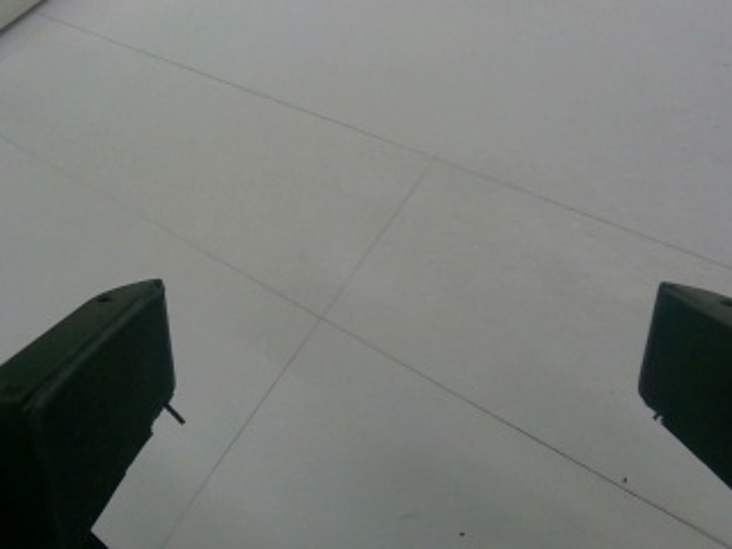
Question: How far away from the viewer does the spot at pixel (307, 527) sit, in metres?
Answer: About 0.165 m.

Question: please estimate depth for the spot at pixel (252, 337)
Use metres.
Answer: I'd say 0.201 m.

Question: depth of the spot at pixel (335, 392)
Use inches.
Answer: I'd estimate 7.3 in.

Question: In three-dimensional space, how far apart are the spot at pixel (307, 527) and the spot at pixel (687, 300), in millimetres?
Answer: approx 136 mm

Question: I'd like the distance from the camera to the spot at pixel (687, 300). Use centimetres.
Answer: I'd say 8.3 cm.

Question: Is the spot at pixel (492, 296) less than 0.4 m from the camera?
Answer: Yes.

